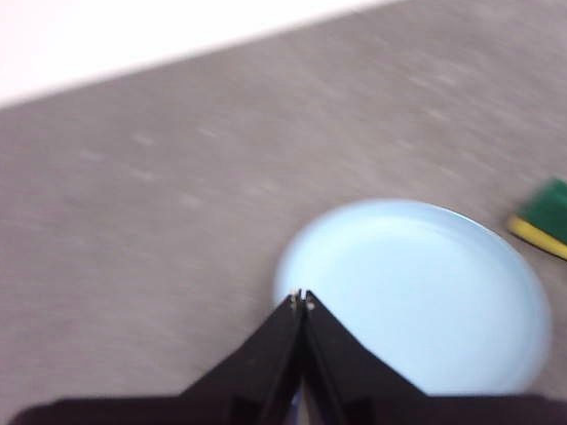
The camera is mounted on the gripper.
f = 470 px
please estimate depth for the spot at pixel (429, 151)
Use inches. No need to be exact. ~21 inches
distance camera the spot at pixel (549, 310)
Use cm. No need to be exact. ~37 centimetres
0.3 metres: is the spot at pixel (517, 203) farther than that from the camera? Yep
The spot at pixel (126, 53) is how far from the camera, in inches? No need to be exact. ~28 inches
